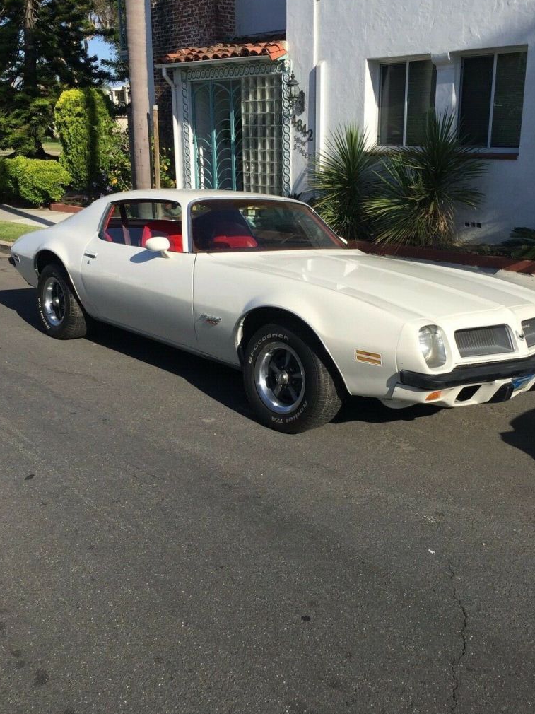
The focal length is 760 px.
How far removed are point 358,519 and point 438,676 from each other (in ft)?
3.72

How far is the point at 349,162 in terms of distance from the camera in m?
11.3

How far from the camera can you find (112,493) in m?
4.01

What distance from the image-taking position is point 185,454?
14.8 feet

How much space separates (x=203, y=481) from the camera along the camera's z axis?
417cm

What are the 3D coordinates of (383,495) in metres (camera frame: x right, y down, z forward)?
(0.62, 0.73, 4.05)

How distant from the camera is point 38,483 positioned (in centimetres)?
412

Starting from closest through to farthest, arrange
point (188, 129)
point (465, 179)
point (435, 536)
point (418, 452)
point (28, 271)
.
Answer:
1. point (435, 536)
2. point (418, 452)
3. point (28, 271)
4. point (465, 179)
5. point (188, 129)

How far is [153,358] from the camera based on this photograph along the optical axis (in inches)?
257

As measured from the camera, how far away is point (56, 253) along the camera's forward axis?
670cm

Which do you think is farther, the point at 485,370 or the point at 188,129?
the point at 188,129

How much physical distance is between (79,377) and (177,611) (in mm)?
3208

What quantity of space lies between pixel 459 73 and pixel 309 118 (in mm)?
2798

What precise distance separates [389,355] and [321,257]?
1.67m

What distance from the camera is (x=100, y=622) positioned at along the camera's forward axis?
298 cm

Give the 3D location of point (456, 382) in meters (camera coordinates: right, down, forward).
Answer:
(1.03, 0.14, 4.12)

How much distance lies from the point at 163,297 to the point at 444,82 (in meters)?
7.14

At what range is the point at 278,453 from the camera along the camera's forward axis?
4.53m

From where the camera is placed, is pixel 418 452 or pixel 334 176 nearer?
pixel 418 452

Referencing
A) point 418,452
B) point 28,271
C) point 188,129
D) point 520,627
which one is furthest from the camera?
point 188,129

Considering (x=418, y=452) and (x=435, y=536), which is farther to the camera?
(x=418, y=452)

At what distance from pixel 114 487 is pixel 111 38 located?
2368 cm

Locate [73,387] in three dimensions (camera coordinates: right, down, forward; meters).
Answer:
(-1.45, 0.23, 5.70)
